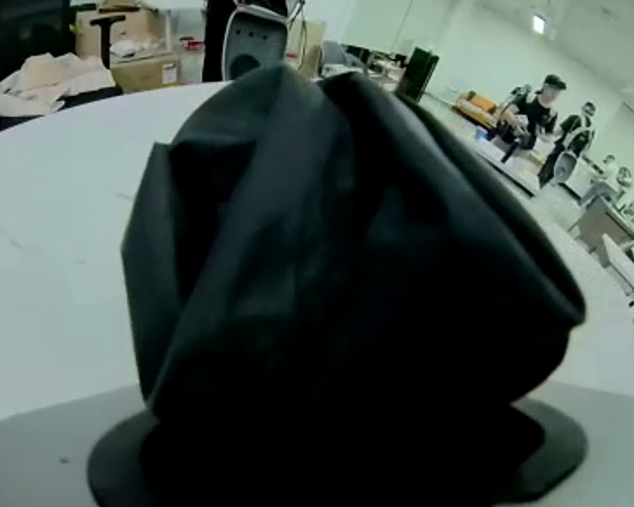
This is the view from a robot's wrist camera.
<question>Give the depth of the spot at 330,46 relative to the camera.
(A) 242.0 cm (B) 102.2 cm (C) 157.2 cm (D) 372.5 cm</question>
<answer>A</answer>
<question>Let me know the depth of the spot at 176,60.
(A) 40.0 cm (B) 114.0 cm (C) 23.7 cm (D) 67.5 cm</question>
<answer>B</answer>
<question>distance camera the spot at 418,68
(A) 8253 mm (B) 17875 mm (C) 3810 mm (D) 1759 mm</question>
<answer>C</answer>
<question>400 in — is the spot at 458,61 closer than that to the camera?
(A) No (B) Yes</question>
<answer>B</answer>
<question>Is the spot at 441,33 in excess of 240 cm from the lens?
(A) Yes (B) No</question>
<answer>A</answer>
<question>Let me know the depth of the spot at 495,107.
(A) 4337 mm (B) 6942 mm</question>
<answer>A</answer>
